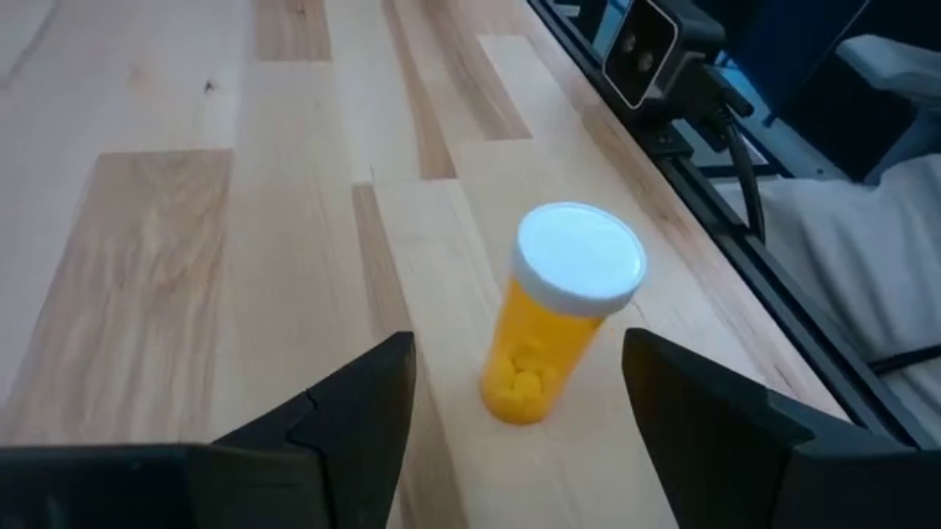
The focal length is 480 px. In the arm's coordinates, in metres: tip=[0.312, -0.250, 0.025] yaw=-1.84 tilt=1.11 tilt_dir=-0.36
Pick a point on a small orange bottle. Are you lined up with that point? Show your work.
Small orange bottle: at (580, 262)
Going straight down, the gripper lands at: (519, 352)
Offset right in the picture ~ 0.006 m
Offset up in the picture ~ 0.002 m
Picture right, in the arm's axes = (cos(yaw), sin(yaw)) = (cos(-1.84), sin(-1.84)) = (-0.266, -0.964)
Picture up, in the arm's axes = (-sin(yaw), cos(yaw)) = (0.964, -0.266)
Move = offset right * picture right + offset up * picture up = 0.006 * (-0.266, -0.964) + 0.002 * (0.964, -0.266) = (0.000, -0.006) m
Goal = tip + move = (0.312, -0.250) + (0.000, -0.006) = (0.312, -0.256) m
Distance to move = sqrt(0.000**2 + (-0.006)**2) = 0.006 m
Lined up (within 0.02 m)? 0.006 < 0.02, so yes
